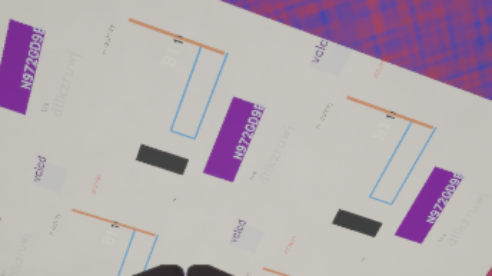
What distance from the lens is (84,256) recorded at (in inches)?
9.76

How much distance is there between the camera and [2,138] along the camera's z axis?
8.77 inches

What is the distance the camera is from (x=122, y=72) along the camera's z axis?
21.2cm

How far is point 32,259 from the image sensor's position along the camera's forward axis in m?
0.25

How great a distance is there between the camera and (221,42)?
0.21 metres

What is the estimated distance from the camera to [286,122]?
222 mm

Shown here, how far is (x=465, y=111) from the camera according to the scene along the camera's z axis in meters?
0.22
